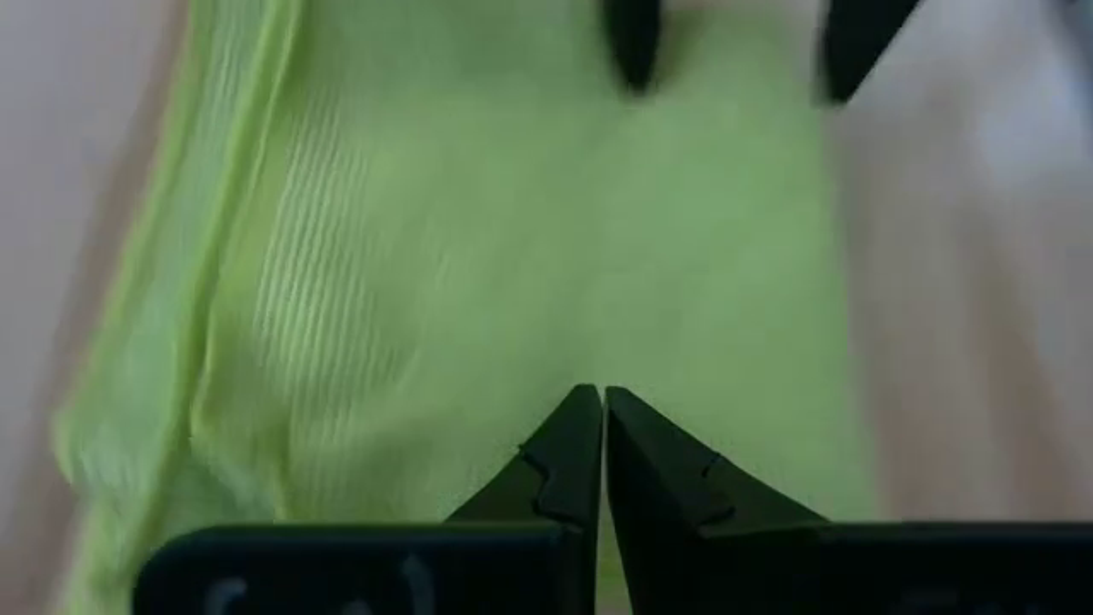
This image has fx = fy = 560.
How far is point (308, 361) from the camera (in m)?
0.105
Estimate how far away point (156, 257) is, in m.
0.107
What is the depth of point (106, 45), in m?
0.121
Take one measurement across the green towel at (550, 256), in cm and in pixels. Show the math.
True size ≈ 17.7 cm
Edge pixels: (106, 313), (832, 220)
Size in pixels = √((832 − 106)² + (313 − 220)²) = 732 px
